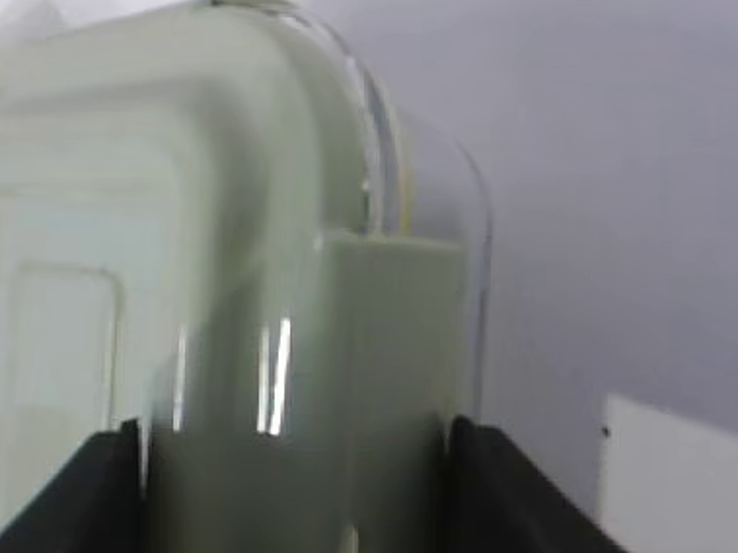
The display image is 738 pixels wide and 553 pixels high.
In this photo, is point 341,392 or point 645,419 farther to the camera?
point 645,419

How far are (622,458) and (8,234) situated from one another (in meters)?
0.096

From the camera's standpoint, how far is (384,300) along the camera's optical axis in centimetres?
10.0

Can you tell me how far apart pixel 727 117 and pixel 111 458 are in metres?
0.092

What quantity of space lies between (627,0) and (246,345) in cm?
8.3

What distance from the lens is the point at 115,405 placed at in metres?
0.117

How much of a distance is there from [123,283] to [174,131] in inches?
0.85

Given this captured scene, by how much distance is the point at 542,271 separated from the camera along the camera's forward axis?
15.1 centimetres

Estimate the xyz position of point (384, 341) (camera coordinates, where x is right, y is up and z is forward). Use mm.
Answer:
(2, -7, 100)

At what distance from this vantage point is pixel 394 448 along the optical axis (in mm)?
103

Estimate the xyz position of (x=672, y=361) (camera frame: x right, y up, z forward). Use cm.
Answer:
(4.2, -1.2, 13.7)

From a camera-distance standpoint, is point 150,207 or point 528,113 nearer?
point 150,207

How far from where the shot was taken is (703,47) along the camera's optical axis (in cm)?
13.6

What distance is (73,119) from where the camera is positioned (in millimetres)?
125

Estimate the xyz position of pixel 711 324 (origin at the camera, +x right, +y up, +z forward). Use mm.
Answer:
(46, -6, 134)

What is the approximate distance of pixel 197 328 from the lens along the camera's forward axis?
10.2cm

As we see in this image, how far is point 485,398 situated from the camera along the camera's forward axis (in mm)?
157

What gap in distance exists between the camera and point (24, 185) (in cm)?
13.4

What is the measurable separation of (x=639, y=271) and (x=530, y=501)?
0.179 feet

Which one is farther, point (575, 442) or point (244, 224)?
point (575, 442)

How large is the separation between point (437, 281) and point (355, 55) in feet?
0.268
